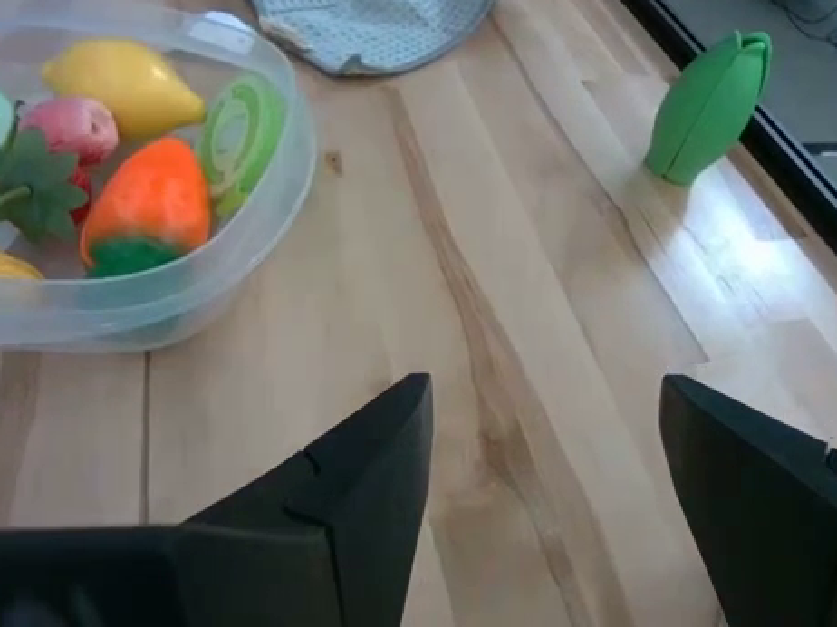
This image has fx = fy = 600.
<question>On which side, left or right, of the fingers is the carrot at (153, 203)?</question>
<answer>left</answer>
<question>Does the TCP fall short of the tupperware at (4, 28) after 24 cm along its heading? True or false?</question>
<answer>false</answer>
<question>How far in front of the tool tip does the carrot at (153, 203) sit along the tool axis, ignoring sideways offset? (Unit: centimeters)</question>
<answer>11.2 cm</answer>
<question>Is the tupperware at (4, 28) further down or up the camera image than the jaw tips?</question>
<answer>up</answer>
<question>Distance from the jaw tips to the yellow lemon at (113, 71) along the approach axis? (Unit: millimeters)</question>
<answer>174 mm</answer>
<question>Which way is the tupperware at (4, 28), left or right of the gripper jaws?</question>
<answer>left</answer>
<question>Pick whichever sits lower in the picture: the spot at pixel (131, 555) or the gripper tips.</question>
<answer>the spot at pixel (131, 555)</answer>
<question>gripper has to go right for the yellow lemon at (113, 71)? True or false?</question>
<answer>false</answer>
